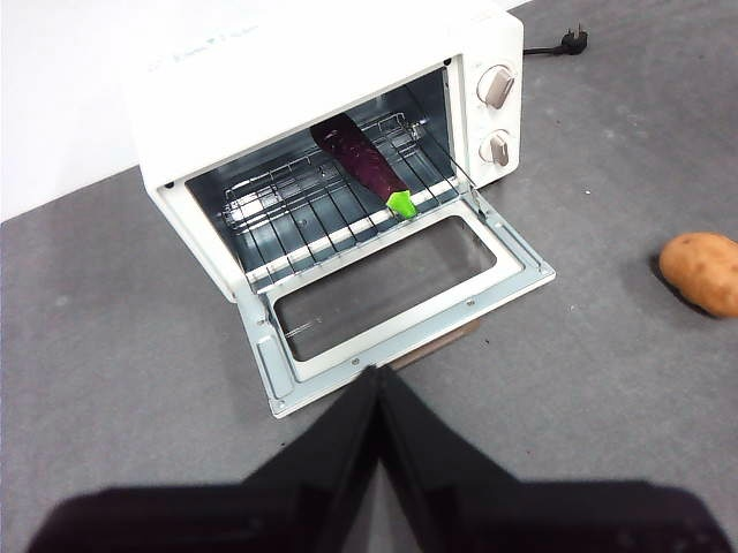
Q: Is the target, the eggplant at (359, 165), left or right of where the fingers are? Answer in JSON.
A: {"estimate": "left"}
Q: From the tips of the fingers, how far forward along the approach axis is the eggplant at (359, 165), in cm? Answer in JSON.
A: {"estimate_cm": 43.8}
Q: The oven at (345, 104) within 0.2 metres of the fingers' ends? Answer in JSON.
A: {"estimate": false}
